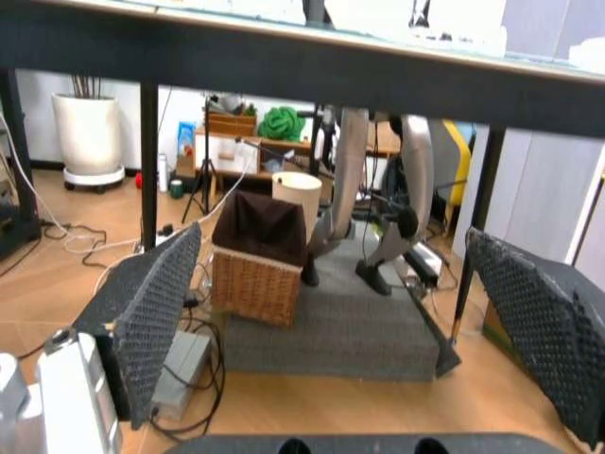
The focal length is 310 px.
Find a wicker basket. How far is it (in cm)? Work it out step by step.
Pixel: (257, 288)
Edges: (213, 277), (296, 298)
Size in pixels = √((296 − 213)² + (298 − 277)²) = 86 px
Real size ≈ 28.8 cm
Distance from the camera = focal length × real size / size in pixels = 310 × 28.8 / 86 = 103.8 cm
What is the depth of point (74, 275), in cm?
140.3
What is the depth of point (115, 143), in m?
2.294
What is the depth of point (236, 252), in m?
1.008
